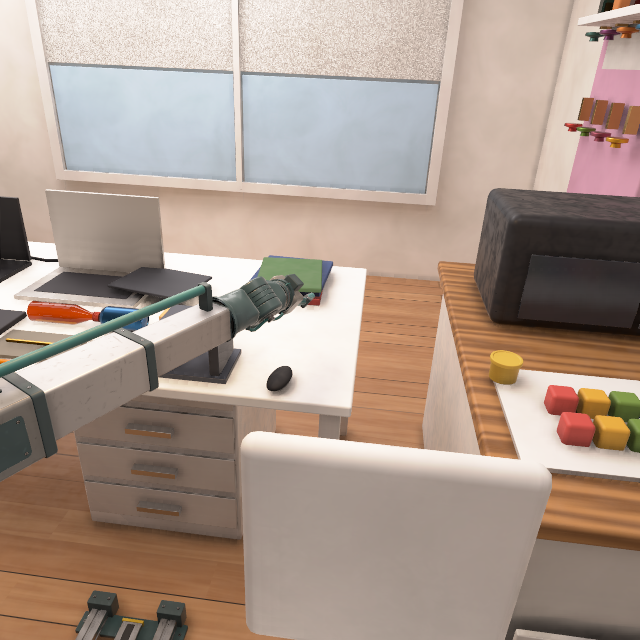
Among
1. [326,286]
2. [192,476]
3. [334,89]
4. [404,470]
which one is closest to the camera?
[404,470]

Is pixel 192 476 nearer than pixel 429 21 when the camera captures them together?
Yes

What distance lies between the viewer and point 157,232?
1.731m

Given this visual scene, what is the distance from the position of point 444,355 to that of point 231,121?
8.000 feet

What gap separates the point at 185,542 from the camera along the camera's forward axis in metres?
1.728

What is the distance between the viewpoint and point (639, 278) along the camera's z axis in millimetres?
1407

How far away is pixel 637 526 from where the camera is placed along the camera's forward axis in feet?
2.883

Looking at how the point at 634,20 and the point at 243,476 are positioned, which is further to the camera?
the point at 634,20

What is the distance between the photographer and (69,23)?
3.378 m

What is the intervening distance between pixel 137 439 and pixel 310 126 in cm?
254.9

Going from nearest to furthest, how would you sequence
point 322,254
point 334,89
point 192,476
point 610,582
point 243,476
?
point 243,476
point 610,582
point 192,476
point 334,89
point 322,254

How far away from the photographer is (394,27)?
317.4 centimetres

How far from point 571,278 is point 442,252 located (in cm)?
242.8

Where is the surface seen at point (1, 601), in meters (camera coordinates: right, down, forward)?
(-0.917, 0.810, 1.518)

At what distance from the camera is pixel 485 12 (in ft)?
10.333

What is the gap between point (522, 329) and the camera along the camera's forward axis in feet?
5.009

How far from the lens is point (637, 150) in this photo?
2.005 meters

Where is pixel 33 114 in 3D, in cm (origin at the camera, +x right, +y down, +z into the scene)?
(-202.9, -145.6, 373.5)

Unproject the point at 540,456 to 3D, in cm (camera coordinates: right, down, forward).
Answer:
(42.2, 26.1, 101.0)

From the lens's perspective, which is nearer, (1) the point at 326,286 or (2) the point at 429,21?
(1) the point at 326,286

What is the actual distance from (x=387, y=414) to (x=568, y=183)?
1.663 meters

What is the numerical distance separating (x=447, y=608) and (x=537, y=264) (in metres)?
0.931

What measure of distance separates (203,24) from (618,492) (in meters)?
3.423
